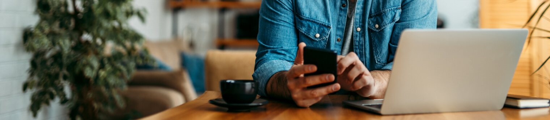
A ruler laid along the black saucer at [238, 105] would read about 14.5 centimeters.
From one end to the other, the black coffee cup at [238, 91] is roughly 9.0 centimeters.
The distance from the camera to the black coffee cup at [238, 91] is 113.8 centimeters.
